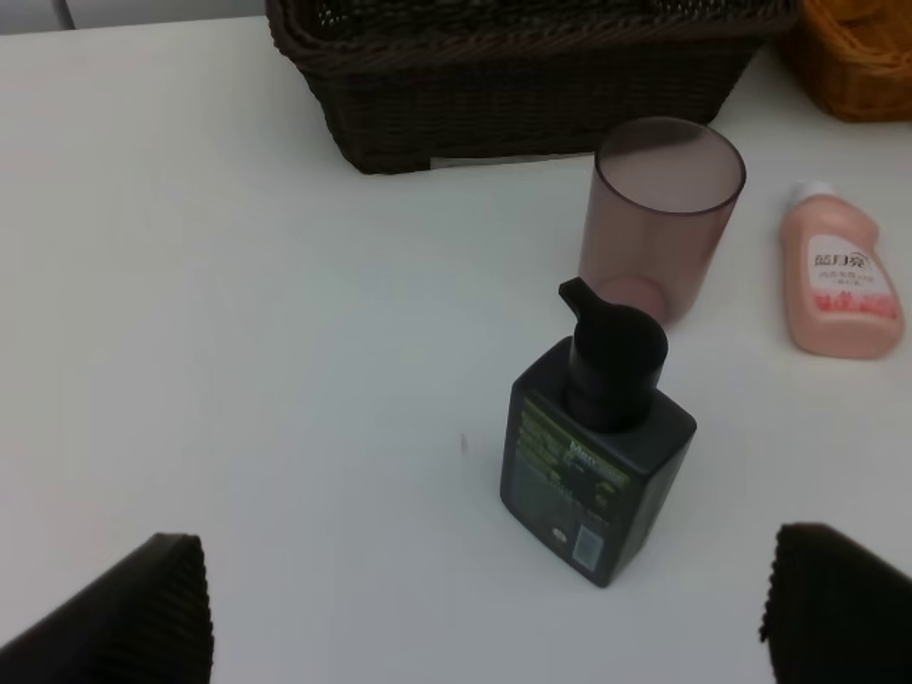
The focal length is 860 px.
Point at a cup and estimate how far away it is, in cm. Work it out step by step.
Position in the image: (663, 215)
Opposite edges: (591, 186), (718, 240)
Size in pixels = √((718 - 591)² + (240 - 186)²) = 138 px
Real size ≈ 6.8 cm
Depth = focal length × real size / size in pixels = 860 × 6.8 / 138 = 42.4 cm
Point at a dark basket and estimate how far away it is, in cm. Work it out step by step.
Position in the image: (527, 86)
Opposite edges: (308, 86), (734, 86)
Size in pixels = 734 - 308 = 426 px
Real size ≈ 26.1 cm
Depth = focal length × real size / size in pixels = 860 × 26.1 / 426 = 52.7 cm
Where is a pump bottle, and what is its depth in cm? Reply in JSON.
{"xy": [592, 456], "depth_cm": 32.2}
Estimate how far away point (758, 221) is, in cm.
55.5
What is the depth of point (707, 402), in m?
0.47
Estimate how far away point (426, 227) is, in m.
0.54
